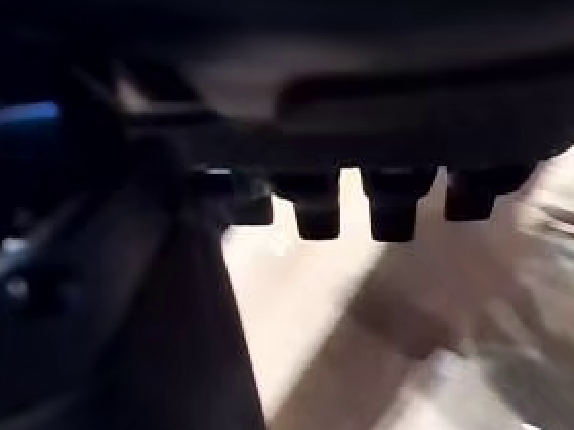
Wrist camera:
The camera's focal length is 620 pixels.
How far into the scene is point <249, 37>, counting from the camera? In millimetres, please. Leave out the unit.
54

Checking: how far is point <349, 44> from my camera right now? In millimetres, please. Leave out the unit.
54

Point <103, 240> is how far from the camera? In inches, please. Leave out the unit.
2.1

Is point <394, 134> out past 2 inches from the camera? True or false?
true

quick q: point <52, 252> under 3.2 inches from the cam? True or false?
true

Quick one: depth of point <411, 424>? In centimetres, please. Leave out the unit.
17.8

